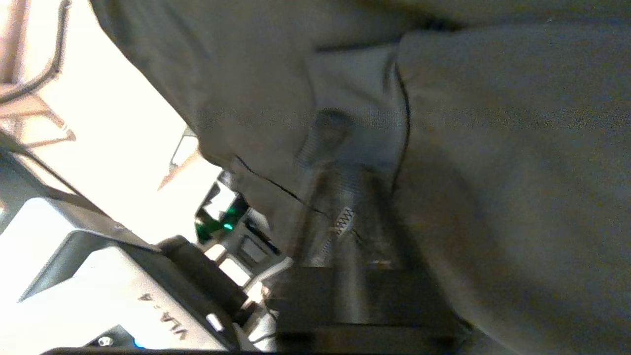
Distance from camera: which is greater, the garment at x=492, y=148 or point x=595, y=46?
the garment at x=492, y=148
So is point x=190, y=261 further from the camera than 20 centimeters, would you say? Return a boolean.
true
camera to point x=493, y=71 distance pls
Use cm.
13.3 centimeters
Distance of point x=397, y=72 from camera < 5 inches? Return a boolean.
false
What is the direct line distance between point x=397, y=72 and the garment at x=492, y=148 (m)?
0.057 meters
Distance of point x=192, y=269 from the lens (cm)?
44.6 centimeters
